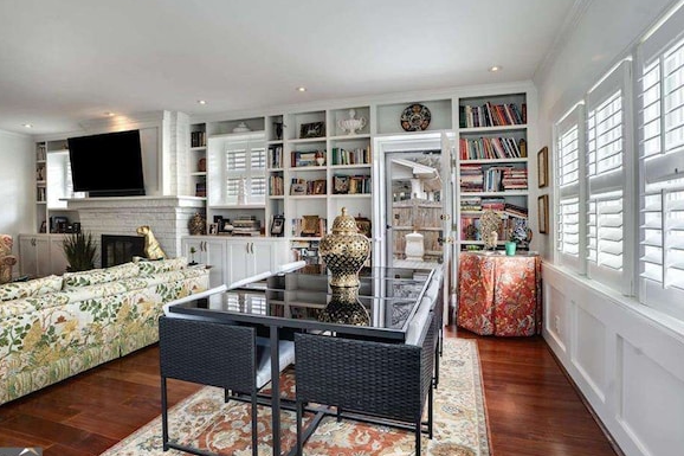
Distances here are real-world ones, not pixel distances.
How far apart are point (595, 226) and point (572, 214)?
0.51 meters

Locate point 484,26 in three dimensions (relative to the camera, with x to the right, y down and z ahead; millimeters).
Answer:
(1045, -1474, 2690)

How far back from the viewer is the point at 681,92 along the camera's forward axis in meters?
1.40

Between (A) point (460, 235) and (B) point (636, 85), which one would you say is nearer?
(B) point (636, 85)

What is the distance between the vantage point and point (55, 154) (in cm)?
626

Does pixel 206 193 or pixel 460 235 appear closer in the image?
pixel 460 235

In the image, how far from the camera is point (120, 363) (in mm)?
2887

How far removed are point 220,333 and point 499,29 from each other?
2795 mm

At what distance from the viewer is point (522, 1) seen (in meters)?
2.37

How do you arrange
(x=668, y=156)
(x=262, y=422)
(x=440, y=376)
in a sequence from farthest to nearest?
(x=440, y=376) > (x=262, y=422) > (x=668, y=156)

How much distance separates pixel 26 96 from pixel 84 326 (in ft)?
10.7

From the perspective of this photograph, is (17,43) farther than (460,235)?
No

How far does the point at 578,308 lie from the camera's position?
2387mm

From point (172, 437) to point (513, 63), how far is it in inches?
150

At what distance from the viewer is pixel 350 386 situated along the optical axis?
4.66 ft

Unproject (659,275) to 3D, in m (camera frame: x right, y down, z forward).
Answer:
(1.28, 0.19, 1.49)

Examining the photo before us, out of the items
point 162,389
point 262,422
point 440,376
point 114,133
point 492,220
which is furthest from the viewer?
point 114,133

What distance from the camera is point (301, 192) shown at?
4.82m

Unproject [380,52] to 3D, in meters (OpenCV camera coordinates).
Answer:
(0.33, -1.48, 3.12)

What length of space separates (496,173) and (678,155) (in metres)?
2.75

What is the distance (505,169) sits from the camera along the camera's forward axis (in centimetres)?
403

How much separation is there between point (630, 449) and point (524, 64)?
3050 millimetres

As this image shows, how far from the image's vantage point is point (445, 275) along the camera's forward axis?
12.4ft
